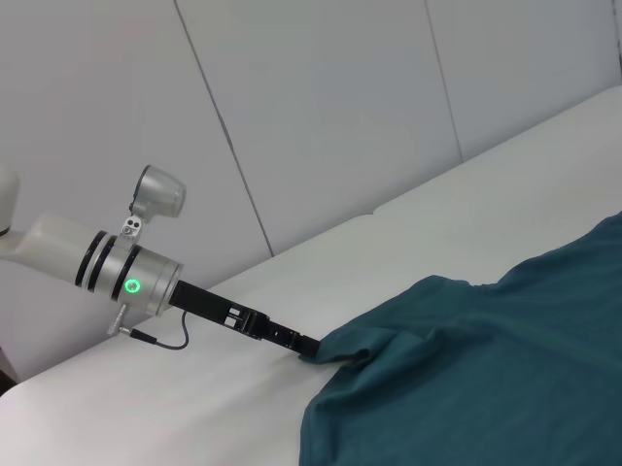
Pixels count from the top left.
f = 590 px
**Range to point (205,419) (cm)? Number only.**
59.3

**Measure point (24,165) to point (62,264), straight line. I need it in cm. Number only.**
35.1

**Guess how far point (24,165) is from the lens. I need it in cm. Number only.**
78.5

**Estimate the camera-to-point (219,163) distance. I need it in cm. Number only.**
89.1

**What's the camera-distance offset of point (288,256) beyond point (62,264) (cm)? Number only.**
41.9

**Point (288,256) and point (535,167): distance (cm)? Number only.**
40.9

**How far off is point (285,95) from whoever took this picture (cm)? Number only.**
90.7

